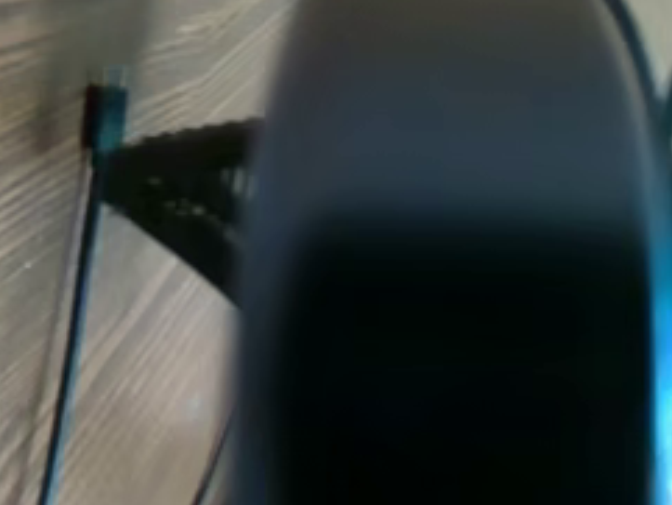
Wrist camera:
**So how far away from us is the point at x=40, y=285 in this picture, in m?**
0.277

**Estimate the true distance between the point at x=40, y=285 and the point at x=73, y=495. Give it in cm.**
9.4

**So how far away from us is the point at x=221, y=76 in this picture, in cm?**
38.4

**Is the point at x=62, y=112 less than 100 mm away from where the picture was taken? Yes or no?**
no

